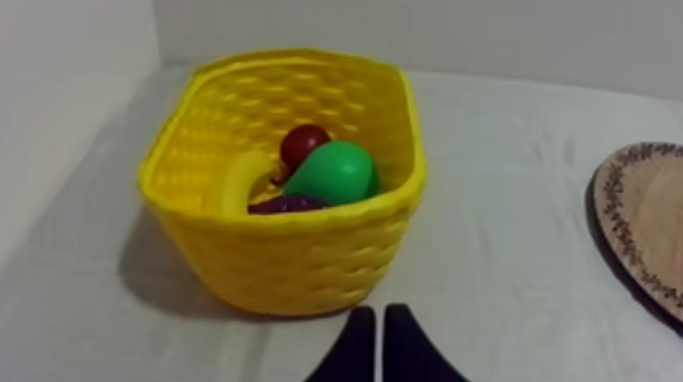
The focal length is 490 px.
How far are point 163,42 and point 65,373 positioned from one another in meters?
0.524

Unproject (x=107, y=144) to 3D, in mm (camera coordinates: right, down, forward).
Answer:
(-285, -57, 548)

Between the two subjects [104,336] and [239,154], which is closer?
[104,336]

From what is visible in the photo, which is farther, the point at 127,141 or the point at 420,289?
the point at 127,141

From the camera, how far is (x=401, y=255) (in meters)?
0.400

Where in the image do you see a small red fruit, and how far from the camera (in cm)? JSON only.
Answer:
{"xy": [302, 145], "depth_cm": 43.4}

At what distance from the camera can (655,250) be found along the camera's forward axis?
0.381m

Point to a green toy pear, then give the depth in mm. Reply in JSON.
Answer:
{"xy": [335, 173], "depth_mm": 379}

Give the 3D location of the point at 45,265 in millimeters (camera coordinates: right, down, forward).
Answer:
(-277, 68, 394)

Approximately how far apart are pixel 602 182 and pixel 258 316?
0.355 meters

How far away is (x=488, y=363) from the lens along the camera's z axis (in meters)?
0.313

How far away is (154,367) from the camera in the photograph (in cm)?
31.6

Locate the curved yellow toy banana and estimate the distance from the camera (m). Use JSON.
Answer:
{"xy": [245, 180], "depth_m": 0.451}

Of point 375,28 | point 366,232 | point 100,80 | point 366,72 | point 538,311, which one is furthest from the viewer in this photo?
point 375,28

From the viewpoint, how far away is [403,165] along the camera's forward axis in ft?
1.163

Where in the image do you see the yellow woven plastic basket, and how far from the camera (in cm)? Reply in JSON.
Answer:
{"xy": [286, 248], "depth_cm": 28.2}

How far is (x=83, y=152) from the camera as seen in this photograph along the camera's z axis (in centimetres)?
51.9

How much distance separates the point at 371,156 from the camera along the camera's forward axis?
43.4cm

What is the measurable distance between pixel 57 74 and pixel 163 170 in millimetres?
246

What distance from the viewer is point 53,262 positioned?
39.9 cm

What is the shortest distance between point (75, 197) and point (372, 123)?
12.60 inches
